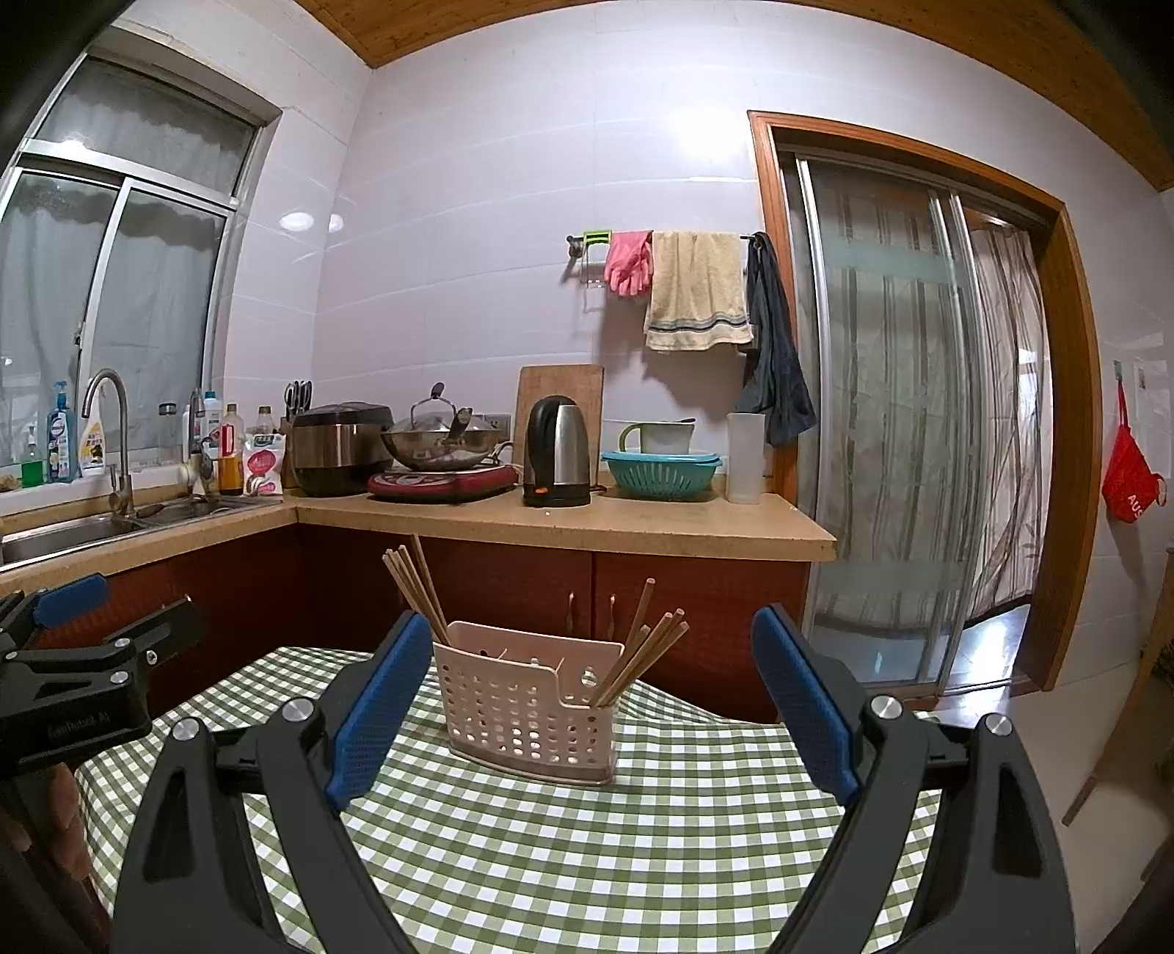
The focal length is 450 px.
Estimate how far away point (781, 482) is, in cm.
118.3
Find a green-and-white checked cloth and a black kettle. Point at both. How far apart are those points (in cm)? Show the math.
Green-and-white checked cloth: at (711, 829), depth ≈ 32.3 cm
Black kettle: at (556, 478), depth ≈ 93.6 cm
Gap across the image ≈ 39.0 cm
Depth gap = 93.6 − 32.3 = 61.3 cm
Total distance = √(gap across the image² + depth gap²) = √(39.0² + 61.3²) = 72.7 cm
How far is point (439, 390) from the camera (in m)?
1.030
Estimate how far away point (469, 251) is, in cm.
133.6
